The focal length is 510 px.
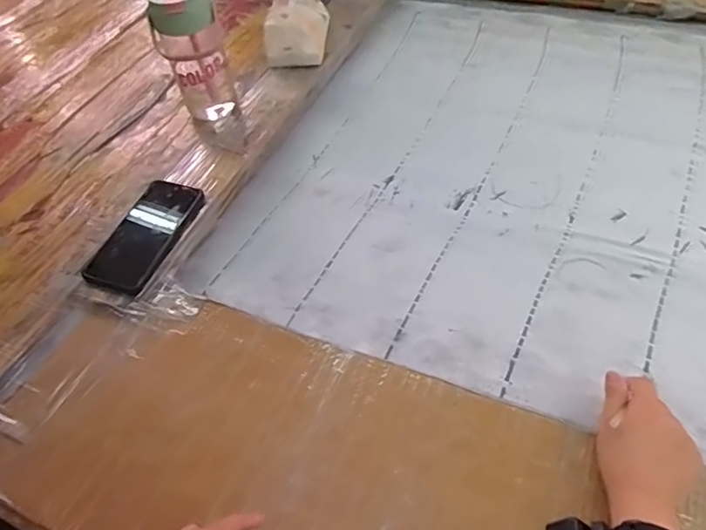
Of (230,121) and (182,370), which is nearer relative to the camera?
(182,370)

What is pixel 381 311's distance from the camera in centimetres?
60.2

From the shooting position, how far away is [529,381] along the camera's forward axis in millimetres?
529

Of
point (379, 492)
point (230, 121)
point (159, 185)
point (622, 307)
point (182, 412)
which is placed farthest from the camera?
point (230, 121)

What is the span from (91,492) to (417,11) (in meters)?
1.00

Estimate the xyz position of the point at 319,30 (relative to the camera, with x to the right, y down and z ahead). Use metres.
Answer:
(-0.053, -0.372, 0.810)

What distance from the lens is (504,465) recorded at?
17.60 inches

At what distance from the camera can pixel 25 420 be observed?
0.51m

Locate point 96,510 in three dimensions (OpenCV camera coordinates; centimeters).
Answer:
(-23.2, 22.2, 46.1)

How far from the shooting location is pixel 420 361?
1.809ft

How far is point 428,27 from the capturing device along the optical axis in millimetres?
1005

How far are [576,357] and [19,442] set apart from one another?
0.57 meters

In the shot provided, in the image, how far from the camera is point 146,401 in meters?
0.52

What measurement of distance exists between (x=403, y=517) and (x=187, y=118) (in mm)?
654

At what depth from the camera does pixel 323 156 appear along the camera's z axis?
800mm

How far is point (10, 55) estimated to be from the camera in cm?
97.7

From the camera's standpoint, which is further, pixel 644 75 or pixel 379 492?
pixel 644 75

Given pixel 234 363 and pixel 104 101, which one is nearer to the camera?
pixel 234 363

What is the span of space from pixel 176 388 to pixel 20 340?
0.653ft

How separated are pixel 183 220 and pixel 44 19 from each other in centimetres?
74.7

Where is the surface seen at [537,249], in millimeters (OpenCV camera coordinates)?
(230, -19, 637)

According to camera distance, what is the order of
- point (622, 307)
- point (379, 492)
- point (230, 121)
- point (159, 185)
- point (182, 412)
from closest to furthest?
point (379, 492) → point (182, 412) → point (622, 307) → point (159, 185) → point (230, 121)

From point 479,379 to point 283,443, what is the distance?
0.21 metres
